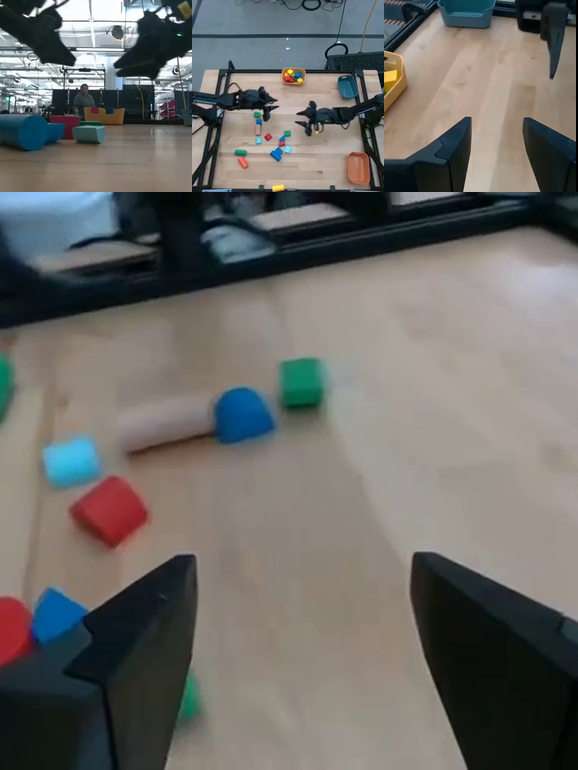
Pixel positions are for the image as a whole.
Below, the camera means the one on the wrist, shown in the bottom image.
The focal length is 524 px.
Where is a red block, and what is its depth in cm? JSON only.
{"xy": [111, 509], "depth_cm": 28.6}
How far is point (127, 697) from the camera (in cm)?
6.9
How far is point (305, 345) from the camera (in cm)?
42.1
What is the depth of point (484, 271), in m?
0.481
